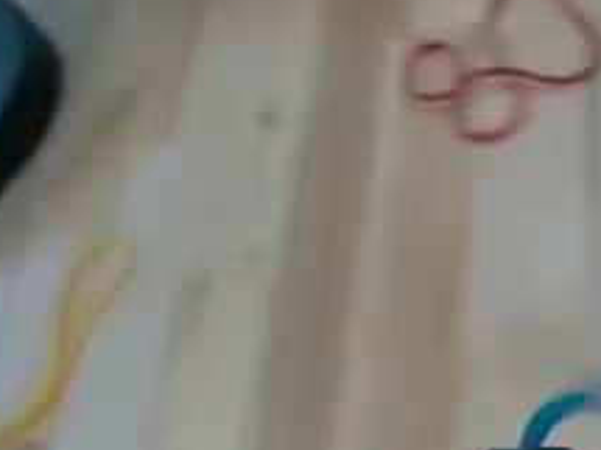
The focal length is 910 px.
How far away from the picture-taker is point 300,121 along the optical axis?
41.5 centimetres

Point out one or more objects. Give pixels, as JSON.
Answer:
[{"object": "blue band", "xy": [557, 409]}]

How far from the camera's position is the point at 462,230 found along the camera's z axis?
337 millimetres

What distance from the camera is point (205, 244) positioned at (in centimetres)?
40.1

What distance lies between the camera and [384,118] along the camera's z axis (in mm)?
390

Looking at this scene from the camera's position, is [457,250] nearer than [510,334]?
No

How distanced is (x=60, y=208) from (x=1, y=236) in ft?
0.115

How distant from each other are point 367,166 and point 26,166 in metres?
0.201

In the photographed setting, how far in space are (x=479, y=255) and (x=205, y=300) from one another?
0.390 feet

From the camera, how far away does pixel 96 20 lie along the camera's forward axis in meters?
0.540

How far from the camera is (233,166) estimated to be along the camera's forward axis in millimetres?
419

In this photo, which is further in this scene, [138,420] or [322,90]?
[322,90]

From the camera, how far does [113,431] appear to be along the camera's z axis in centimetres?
36.7

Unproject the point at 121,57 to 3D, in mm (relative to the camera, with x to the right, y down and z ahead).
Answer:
(-90, -86, 509)

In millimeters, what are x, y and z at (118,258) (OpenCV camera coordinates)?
(-79, 16, 423)

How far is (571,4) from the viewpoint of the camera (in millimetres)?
374

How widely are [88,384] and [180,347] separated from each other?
0.045 m

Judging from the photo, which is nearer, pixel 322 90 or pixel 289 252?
pixel 289 252
